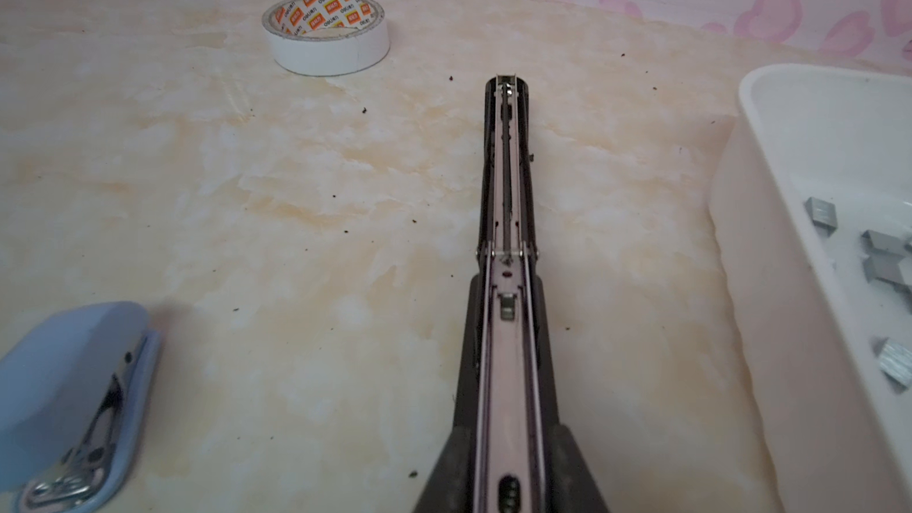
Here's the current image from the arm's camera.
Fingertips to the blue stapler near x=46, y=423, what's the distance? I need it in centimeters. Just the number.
12.4

